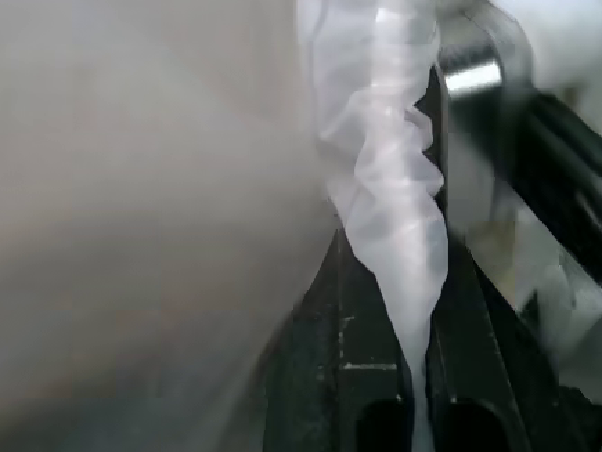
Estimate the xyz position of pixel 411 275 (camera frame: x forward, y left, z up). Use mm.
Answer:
(68, -14, -6)

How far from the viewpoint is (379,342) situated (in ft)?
0.214

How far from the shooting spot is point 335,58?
0.080 meters

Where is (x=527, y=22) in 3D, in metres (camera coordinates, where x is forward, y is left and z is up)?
(0.087, -0.038, 0.034)

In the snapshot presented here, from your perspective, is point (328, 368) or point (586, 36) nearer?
point (328, 368)

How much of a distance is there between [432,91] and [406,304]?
0.110ft

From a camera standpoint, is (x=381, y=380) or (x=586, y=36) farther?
(x=586, y=36)

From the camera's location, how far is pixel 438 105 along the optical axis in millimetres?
80

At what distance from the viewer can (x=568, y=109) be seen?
0.288ft

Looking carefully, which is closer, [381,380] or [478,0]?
[381,380]

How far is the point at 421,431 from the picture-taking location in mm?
65

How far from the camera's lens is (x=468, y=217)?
93 millimetres

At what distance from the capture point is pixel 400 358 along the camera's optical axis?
2.54 inches

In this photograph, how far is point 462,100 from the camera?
81mm

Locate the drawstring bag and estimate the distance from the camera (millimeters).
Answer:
(371,130), 74 millimeters

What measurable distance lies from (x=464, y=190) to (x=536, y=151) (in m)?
0.014

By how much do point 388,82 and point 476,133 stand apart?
0.019 metres

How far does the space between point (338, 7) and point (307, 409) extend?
56 millimetres
